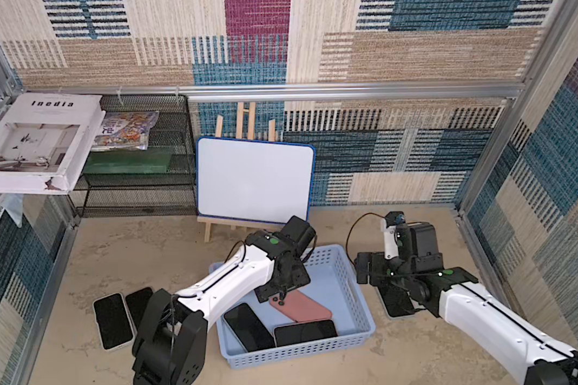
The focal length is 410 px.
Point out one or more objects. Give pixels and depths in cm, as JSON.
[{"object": "dark reddish phone", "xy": [394, 307], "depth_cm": 101.2}, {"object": "colourful snack packet", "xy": [124, 129], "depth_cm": 86.5}, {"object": "wooden easel", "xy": [250, 111], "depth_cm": 98.7}, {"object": "black wire rack", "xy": [157, 179], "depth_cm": 117.1}, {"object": "white book box", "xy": [43, 141], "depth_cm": 76.7}]
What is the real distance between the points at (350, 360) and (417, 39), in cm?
71.9
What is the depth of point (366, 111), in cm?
103.5
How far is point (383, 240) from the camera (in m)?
0.82
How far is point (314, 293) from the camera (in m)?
1.04
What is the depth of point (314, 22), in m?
0.85
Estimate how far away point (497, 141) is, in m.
1.06
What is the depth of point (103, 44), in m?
0.88
